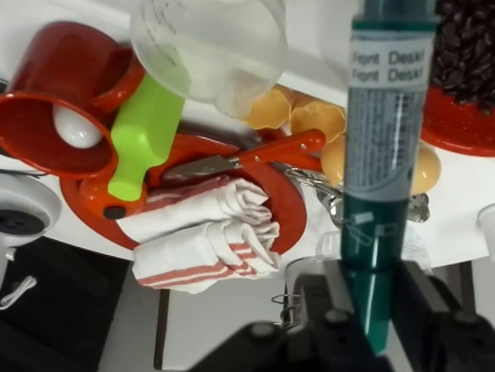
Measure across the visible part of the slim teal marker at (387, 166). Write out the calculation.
Physical size ≈ 1.9 cm
Edges: (345, 160), (412, 171)
Size in pixels = √((412 − 345)² + (171 − 160)²) = 68 px
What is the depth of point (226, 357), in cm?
11.2
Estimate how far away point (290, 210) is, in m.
0.506
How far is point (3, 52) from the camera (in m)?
0.383
